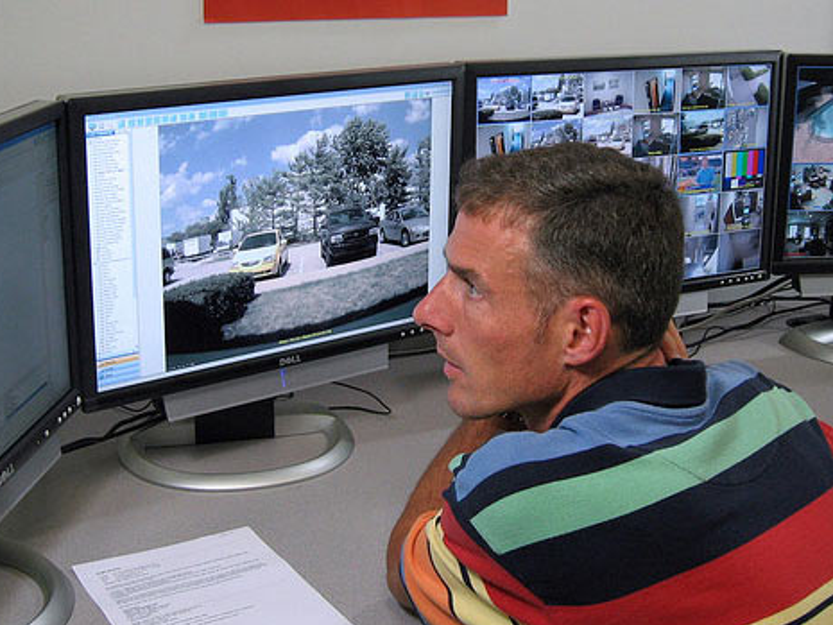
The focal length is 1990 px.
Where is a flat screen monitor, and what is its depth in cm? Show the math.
Pixel: (255, 239)
Endpoints: (79, 368), (459, 85)
Span in the image = sqrt((459 - 79)^2 + (368 - 85)^2) = 474 px
Real span ≈ 51.4 cm
Distance = focal length * real span / span in the image = 1990 * 51.4 / 474 = 215.8 cm
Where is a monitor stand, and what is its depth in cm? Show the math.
Pixel: (251, 421)
Endpoints: (126, 464), (387, 364)
Span in the image = sqrt((387 - 126)^2 + (464 - 364)^2) = 280 px
Real span ≈ 32.0 cm
Distance = focal length * real span / span in the image = 1990 * 32.0 / 280 = 227.4 cm
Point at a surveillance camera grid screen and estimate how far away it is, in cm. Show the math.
Pixel: (658, 136)
Endpoints: (479, 79), (762, 183)
Span in the image = sqrt((762 - 479)^2 + (183 - 79)^2) = 302 px
Real span ≈ 37.3 cm
Distance = focal length * real span / span in the image = 1990 * 37.3 / 302 = 245.8 cm
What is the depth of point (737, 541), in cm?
173.7
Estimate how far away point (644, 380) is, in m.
1.811
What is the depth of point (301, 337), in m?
2.228
